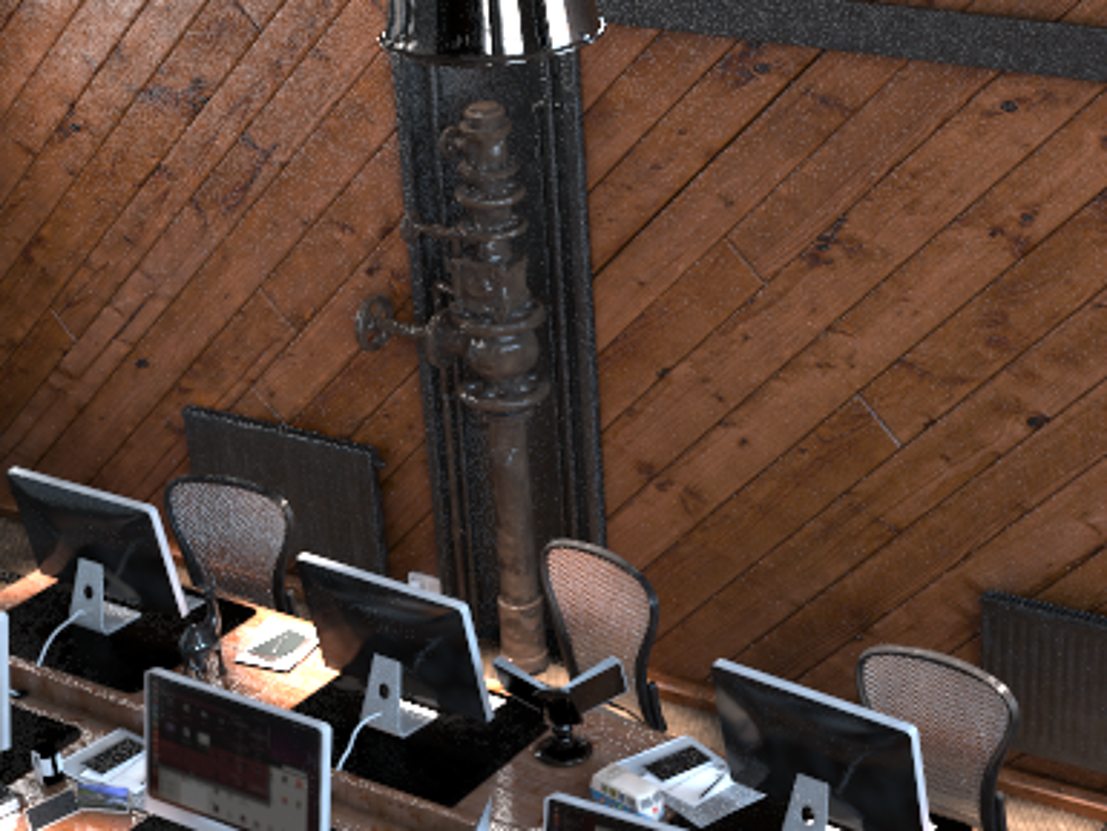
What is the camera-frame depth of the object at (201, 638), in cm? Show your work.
Opposite edges: (206, 594), (212, 683)
Physical size across the line of sight ≈ 31.3 cm
Size in the image = sqrt((212 - 206)^2 + (683 - 594)^2) = 89 px
Focal length ≈ 2550 px
Depth = focal length * physical size / size in the image = 2550 * 31.3 / 89 = 896.8 cm
